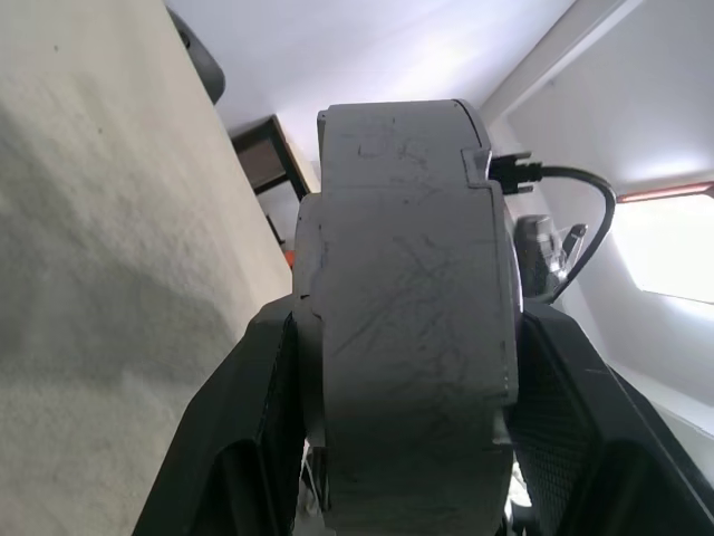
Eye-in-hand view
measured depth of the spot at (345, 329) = 7.2 cm.
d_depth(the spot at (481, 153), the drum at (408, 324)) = 2.3 cm.
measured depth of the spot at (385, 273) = 7.6 cm.
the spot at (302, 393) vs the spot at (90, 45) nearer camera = The spot at (302, 393).
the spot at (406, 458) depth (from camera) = 7.3 cm.
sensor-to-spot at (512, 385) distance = 7.0 cm.
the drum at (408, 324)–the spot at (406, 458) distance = 2.3 cm.
